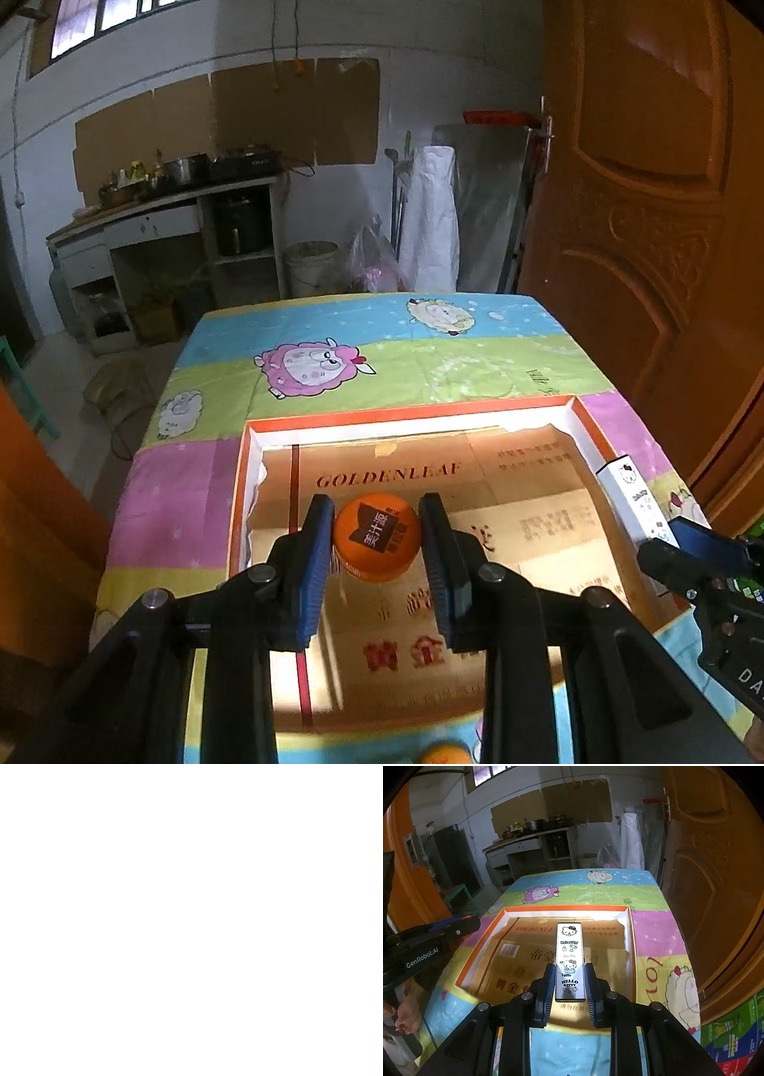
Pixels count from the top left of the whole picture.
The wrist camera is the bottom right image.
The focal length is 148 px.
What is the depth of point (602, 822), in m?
1.550
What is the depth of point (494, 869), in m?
1.785
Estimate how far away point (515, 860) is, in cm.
171.2
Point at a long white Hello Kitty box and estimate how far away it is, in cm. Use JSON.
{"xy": [569, 959], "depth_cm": 12.9}
